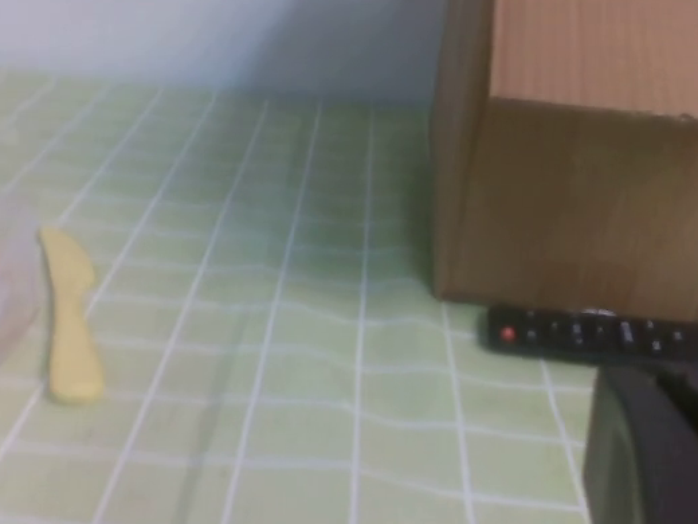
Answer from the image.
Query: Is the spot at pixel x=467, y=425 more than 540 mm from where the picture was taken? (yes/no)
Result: No
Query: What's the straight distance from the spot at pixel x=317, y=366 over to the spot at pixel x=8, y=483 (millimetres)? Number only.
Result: 145
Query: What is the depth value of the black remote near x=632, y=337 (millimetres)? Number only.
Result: 420
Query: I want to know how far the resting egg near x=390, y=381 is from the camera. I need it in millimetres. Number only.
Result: Not in view
